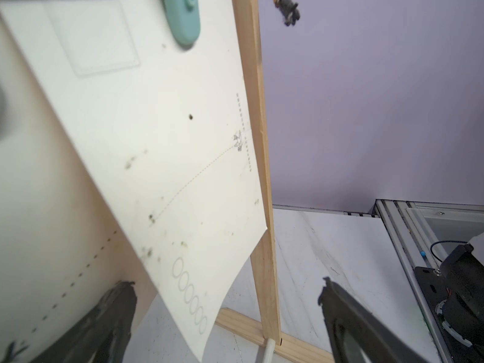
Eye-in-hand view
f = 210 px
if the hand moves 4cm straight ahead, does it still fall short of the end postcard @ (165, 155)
No.
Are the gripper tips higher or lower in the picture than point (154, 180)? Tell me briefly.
The gripper tips are lower in the picture.
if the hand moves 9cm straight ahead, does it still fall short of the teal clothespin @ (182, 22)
No.
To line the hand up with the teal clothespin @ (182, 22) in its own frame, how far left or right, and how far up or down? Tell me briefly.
The gripper should go 20mm to the left and 102mm up.
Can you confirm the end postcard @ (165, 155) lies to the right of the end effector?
No.
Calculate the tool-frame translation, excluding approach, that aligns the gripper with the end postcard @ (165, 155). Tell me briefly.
It's 29mm to the left and 55mm up.
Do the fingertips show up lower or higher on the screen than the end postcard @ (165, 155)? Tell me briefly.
In the photo, the fingertips appear lower than the end postcard @ (165, 155).
